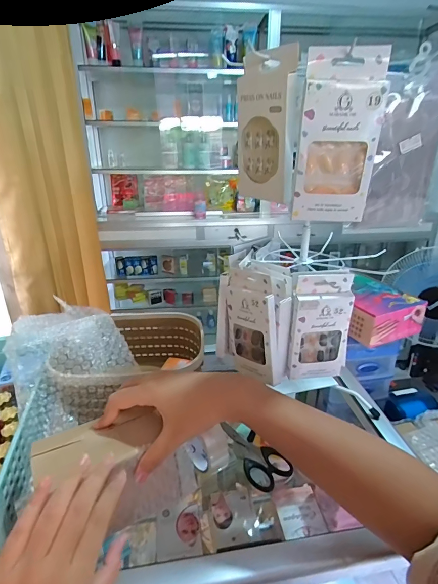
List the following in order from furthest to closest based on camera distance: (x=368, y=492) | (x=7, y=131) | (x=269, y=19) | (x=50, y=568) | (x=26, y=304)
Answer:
(x=269, y=19)
(x=26, y=304)
(x=7, y=131)
(x=368, y=492)
(x=50, y=568)

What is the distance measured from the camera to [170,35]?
5.573ft

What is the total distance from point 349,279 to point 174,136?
165.6cm

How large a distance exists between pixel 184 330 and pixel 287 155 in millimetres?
341

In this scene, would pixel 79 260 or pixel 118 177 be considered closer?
pixel 79 260

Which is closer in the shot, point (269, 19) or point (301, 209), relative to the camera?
point (301, 209)

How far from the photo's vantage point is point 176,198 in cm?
192.7

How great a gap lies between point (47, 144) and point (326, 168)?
1.19 m

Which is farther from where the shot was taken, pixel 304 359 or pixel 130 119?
pixel 130 119

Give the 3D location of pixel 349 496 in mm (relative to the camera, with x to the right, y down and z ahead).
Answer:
(118, 184, 312)

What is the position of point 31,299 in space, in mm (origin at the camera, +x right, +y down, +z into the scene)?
(-602, 25, 1113)

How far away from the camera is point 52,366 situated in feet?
1.45

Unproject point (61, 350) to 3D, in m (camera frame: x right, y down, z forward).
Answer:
(-0.203, 0.075, 0.447)

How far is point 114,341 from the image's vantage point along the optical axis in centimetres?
48.1

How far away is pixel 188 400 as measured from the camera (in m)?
0.34

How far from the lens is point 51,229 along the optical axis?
1157 mm

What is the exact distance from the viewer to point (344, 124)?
11.91 inches

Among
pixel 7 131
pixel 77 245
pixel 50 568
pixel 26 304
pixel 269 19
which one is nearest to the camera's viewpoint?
pixel 50 568

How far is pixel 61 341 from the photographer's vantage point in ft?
1.50

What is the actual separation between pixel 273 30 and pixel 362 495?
1.94 m

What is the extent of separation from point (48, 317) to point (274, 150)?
1.634 ft

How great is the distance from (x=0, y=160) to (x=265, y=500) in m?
1.03

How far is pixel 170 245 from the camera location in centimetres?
189.7
